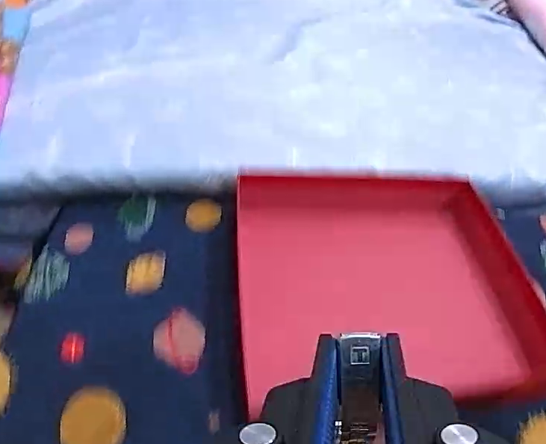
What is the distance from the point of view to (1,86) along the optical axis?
501 mm

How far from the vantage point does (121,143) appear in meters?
0.461

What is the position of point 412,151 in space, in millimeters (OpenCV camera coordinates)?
(158, -82, 504)

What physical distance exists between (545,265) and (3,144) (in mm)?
608

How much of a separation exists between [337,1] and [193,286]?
79.2 cm

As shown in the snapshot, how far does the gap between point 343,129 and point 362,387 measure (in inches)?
17.33

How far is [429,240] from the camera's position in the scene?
0.444 m

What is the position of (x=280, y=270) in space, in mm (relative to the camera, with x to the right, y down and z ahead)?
(6, 42, 401)

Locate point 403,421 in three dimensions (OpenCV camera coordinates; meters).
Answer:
(0.023, 0.037, 0.077)

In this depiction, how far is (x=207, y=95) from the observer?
55.2 cm

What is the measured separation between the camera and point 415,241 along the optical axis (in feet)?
1.445

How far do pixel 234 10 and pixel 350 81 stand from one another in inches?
13.30

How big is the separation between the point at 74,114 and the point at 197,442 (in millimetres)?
387

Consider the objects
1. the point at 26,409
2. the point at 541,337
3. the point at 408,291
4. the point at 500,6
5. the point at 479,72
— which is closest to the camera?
the point at 26,409

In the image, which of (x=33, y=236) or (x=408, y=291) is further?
(x=33, y=236)

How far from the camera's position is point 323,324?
1.183ft

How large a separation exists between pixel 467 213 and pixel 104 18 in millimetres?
692

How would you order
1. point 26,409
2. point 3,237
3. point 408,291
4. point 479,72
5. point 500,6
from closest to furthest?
point 26,409 < point 408,291 < point 3,237 < point 479,72 < point 500,6

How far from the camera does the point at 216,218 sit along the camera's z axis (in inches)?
17.69

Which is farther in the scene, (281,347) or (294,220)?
(294,220)

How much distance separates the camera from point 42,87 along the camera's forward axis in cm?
53.5

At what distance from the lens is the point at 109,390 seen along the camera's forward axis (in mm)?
304

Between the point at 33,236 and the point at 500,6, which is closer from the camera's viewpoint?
the point at 33,236
